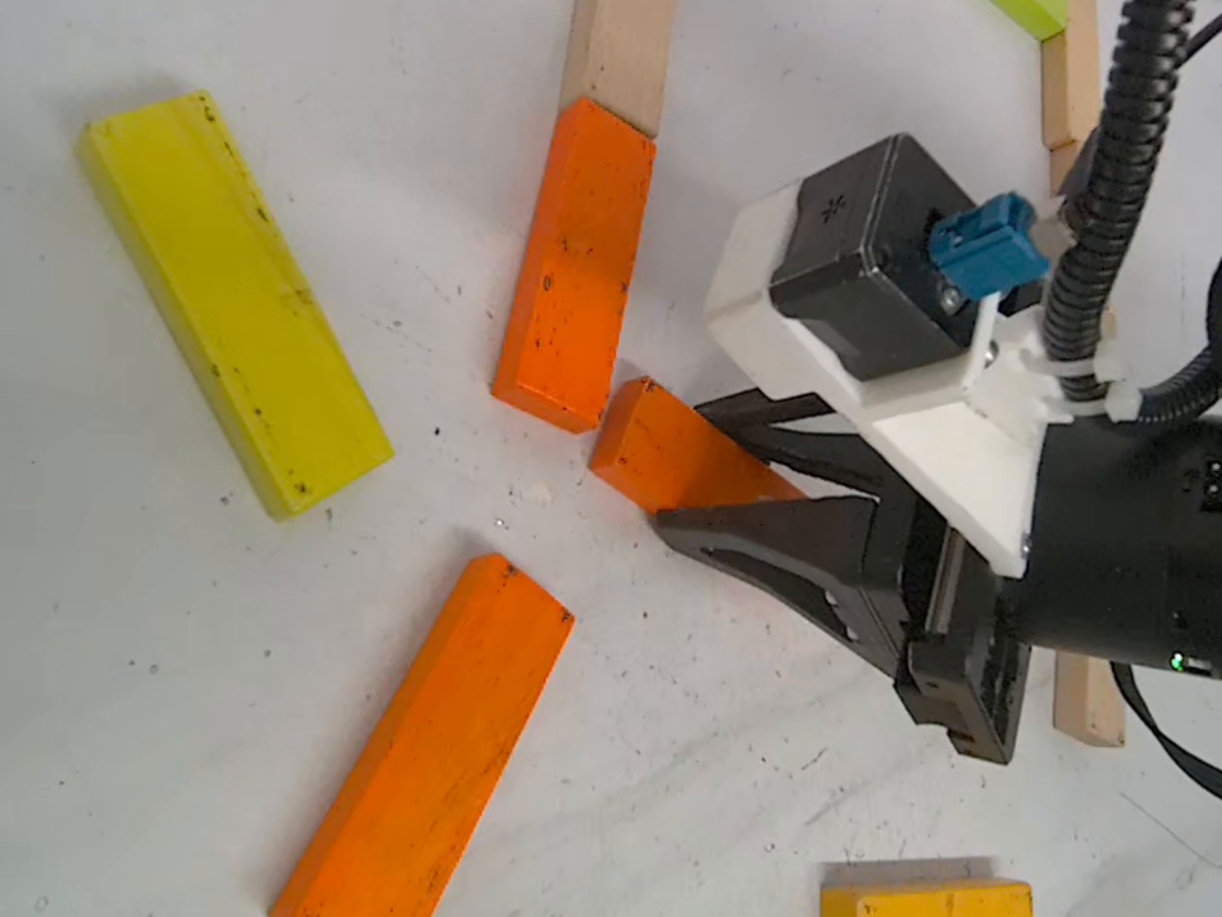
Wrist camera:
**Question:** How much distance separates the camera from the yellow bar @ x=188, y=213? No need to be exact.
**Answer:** 22 centimeters.

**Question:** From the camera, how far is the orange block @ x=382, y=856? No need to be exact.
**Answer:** 22 centimeters.

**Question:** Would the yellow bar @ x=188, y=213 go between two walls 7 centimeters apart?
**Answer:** Yes.

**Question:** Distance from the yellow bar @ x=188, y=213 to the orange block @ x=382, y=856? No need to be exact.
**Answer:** 14 centimeters.

